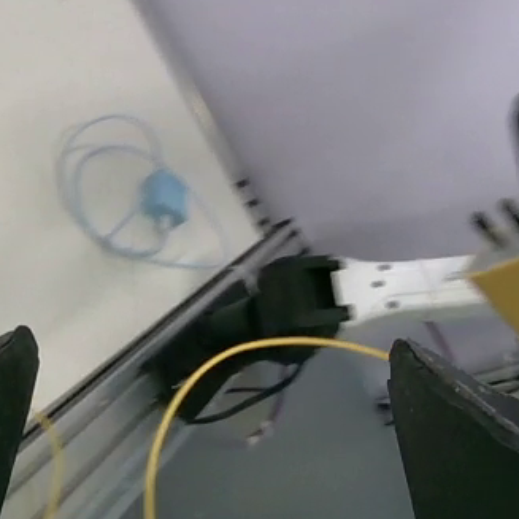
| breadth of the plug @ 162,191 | 4.6 cm |
